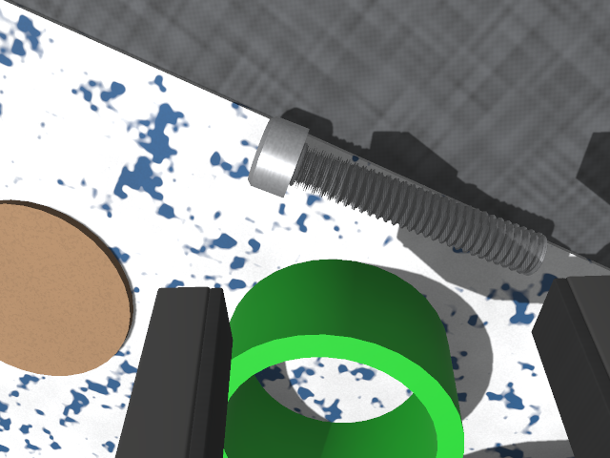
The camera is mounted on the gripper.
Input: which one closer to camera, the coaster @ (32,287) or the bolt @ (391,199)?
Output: bolt
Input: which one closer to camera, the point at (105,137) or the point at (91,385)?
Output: point at (105,137)
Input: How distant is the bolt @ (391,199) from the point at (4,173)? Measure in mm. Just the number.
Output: 148
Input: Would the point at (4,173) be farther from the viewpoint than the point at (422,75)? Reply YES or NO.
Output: YES
